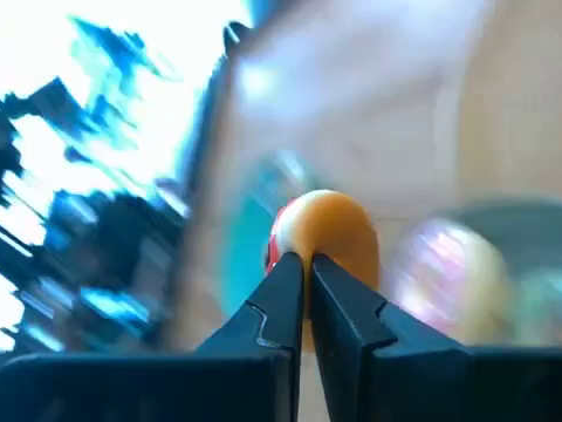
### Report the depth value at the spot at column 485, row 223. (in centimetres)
23.2 centimetres

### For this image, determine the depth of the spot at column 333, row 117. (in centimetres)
39.8 centimetres

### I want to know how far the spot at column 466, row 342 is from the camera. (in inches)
7.6 inches

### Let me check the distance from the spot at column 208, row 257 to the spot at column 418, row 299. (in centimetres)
37.7 centimetres

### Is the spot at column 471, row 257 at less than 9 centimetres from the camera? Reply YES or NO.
NO

